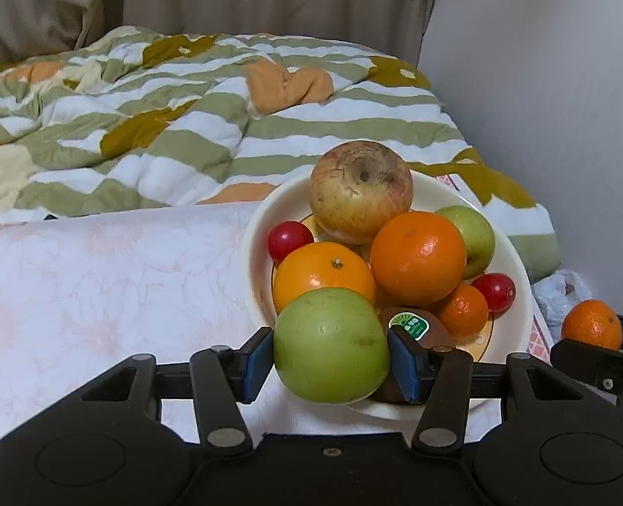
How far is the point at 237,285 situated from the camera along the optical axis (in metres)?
0.238

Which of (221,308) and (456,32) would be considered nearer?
(221,308)

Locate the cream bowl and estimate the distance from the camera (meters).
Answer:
(519,277), 0.230 meters

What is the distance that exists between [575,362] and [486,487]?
0.110m

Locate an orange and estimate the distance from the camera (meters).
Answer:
(324, 272), 0.190 meters

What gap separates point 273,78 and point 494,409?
76.1cm

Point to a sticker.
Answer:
(413,327)

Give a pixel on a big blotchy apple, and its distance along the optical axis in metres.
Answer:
(361, 193), 0.219 metres

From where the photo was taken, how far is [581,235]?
0.589 metres

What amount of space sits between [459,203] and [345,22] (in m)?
1.216

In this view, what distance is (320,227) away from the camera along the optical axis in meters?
0.267

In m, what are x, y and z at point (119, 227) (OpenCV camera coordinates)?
(-0.155, -0.021, 0.260)

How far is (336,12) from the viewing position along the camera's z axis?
1.115 m

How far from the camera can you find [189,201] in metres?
0.530

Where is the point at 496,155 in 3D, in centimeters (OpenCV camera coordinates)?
(48.7, -26.0, 83.5)

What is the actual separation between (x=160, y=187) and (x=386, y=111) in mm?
513

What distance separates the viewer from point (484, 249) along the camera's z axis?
22.6 centimetres

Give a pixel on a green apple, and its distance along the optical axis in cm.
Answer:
(331, 354), 12.7 cm

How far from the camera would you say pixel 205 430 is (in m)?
0.063

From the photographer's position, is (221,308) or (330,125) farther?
(330,125)

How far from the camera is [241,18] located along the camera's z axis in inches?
42.23

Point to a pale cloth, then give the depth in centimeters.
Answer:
(93, 294), 21.9 centimeters
